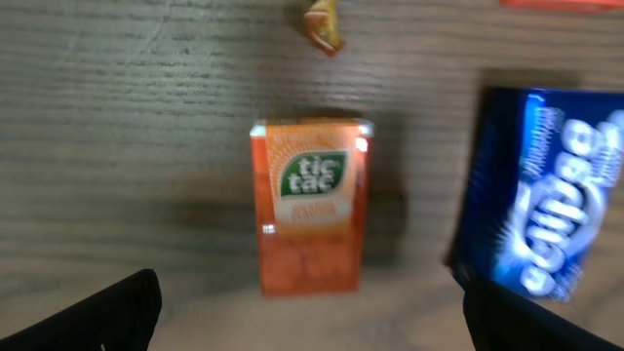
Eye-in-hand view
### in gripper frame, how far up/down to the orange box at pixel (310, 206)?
2.0 cm up.

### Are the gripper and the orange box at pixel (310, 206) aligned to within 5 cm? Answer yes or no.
Yes.

